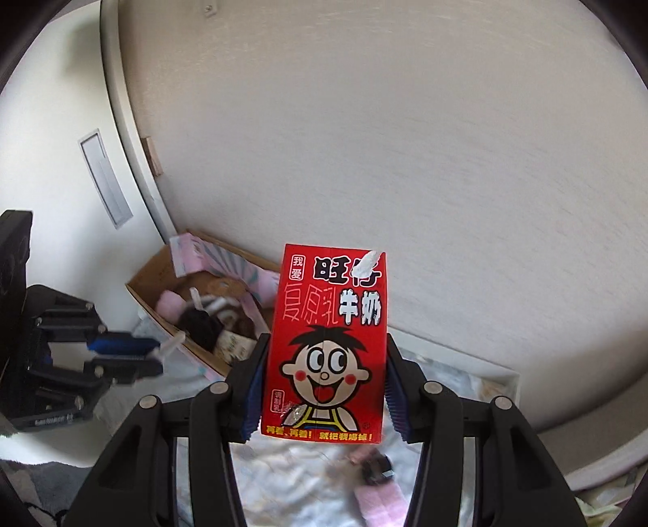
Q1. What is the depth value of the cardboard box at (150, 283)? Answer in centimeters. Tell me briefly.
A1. It's 39.5 cm away.

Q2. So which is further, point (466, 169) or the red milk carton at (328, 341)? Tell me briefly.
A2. The more distant is point (466, 169).

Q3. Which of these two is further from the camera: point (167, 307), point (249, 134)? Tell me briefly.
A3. The farther one is point (167, 307).

